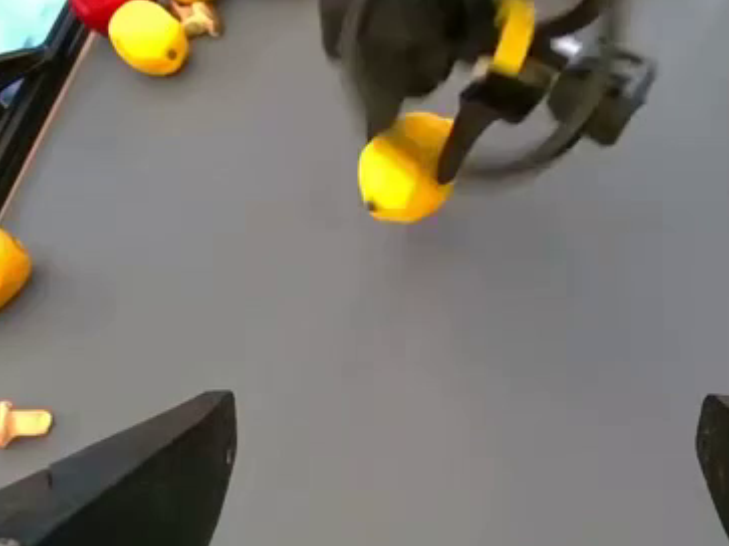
Planning a pinch grasp on the yellow lemon at (145, 31): how wide is it?
60 mm

